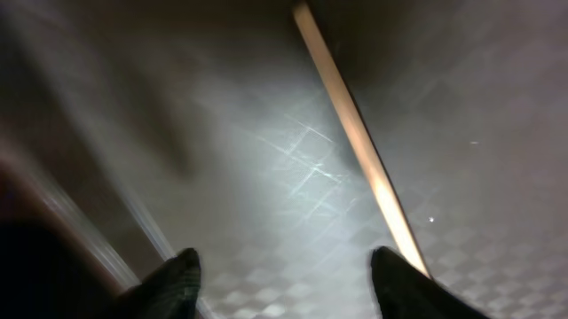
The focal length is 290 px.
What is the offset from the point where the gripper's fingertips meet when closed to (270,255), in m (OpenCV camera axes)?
(-0.007, 0.011, 0.041)

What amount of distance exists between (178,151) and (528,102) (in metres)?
0.120

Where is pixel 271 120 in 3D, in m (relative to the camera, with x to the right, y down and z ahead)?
(-0.005, -0.013, 0.096)

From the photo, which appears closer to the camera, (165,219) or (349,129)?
(349,129)

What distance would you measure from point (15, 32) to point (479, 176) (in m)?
0.160

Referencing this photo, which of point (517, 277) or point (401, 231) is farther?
point (517, 277)

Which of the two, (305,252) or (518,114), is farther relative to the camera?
(305,252)

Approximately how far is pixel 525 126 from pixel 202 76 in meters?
0.112

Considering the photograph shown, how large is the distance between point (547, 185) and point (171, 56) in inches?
5.93

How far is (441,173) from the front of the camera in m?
0.111

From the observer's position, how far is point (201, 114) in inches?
3.69

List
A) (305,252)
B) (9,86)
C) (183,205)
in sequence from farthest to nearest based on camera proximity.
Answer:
(305,252)
(183,205)
(9,86)

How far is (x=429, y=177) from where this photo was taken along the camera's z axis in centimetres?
11.3

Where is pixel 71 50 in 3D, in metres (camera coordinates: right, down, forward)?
(-0.061, -0.031, 0.081)

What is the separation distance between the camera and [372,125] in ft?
0.323

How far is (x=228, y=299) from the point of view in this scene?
15.5cm

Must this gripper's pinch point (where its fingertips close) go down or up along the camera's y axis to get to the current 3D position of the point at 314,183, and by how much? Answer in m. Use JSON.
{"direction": "up", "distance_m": 0.024}

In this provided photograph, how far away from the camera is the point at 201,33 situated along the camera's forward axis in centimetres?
8.0

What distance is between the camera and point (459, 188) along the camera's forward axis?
0.382 ft

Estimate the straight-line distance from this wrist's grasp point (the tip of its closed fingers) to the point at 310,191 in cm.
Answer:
3.0

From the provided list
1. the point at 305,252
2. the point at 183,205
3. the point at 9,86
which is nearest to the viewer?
the point at 9,86

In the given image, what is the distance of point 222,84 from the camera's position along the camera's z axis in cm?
8.8

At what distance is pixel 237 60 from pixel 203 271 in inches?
4.12

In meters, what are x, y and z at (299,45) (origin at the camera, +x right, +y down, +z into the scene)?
(0.004, -0.033, 0.083)

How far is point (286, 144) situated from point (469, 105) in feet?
0.205

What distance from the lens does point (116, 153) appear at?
0.331ft

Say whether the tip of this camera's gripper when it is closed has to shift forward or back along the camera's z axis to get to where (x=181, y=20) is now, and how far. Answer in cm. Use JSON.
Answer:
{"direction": "back", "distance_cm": 1.7}
